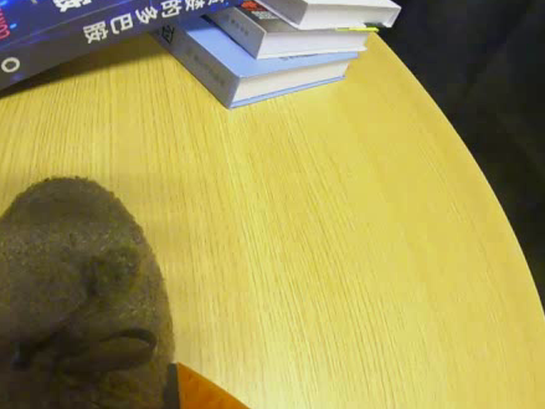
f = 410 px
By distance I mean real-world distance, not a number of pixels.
<question>Any idea how far the point at (76, 1) is from the point at (44, 170)? Reply in plain English.</question>
<answer>As the crow flies, the point at (76, 1) to the point at (44, 170) is 0.150 m.</answer>
<question>what is distance of the point at (138, 57) to the camera
Reply in plain English.</question>
<answer>Along the camera's viewing axis, the point at (138, 57) is 0.321 m out.</answer>
<question>The point at (11, 156) or the point at (344, 75): which one is nearer the camera? Reply in plain English.</question>
<answer>For the point at (11, 156) versus the point at (344, 75), closer to the camera is the point at (11, 156).</answer>
<question>Identify whichever of the point at (76, 1) and the point at (186, 313) lies farther from the camera. Reply in plain English.</question>
<answer>Between the point at (76, 1) and the point at (186, 313), the greater distance from the camera belongs to the point at (76, 1).</answer>
<question>Find the depth of the point at (301, 0). Reply in plain English.</question>
<answer>Relative to the camera, the point at (301, 0) sits at a depth of 0.286 m.</answer>
<question>Under 0.5 m from the camera, the point at (44, 170)?</question>
<answer>Yes</answer>
